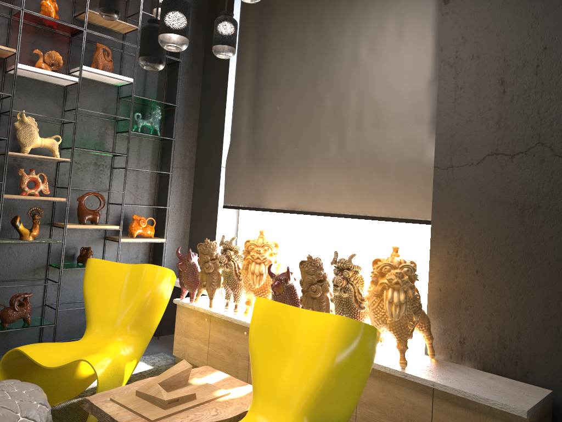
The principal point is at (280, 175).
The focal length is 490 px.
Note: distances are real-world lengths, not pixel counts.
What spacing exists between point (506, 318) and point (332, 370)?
116 centimetres

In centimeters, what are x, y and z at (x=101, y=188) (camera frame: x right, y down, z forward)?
(-168, 12, 453)

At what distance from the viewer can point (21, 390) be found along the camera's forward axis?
240 centimetres

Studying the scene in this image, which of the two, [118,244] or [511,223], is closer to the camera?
[511,223]

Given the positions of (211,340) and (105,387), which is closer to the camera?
(105,387)

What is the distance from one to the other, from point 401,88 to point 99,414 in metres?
2.74

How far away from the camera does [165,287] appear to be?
340cm

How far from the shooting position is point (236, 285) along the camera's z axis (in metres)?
3.60

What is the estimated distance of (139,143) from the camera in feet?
15.8

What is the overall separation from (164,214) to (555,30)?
3.66 m

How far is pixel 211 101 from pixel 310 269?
2544mm

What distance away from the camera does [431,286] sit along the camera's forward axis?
9.67 ft

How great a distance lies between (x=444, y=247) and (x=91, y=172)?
317 centimetres

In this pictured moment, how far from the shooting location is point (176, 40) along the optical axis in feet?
66.6

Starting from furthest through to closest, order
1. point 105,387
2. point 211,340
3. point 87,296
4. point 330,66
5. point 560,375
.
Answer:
point 330,66 > point 211,340 > point 87,296 > point 105,387 > point 560,375

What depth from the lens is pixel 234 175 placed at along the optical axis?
4620 mm

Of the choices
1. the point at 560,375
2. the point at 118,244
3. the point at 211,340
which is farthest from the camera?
the point at 118,244

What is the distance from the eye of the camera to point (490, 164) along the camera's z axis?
9.10 feet

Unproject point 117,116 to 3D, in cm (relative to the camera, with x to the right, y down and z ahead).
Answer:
(-147, -53, 436)

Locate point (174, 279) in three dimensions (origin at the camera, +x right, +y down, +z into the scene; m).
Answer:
(-0.78, 0.76, 3.55)

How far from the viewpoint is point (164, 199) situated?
192 inches

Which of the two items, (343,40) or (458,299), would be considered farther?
(343,40)

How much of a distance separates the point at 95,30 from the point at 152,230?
194cm
